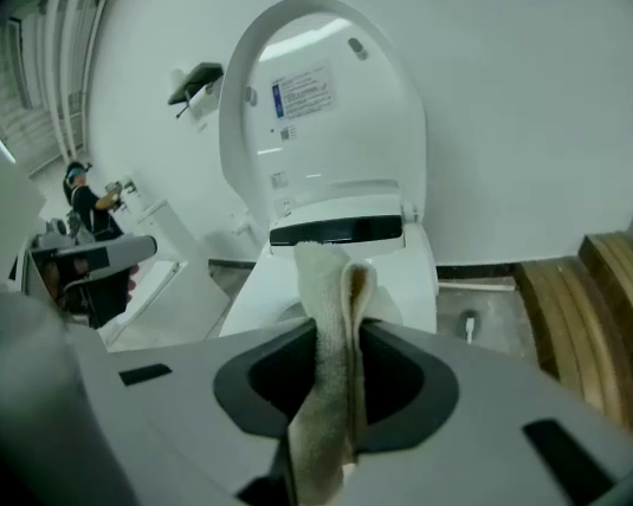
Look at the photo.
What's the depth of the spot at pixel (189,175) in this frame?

88.6cm

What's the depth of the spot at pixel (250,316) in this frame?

34.6cm

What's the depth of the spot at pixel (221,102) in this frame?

30.5cm

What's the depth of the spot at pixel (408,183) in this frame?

29.5cm

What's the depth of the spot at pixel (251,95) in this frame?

32.0cm

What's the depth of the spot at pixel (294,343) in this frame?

8.4cm

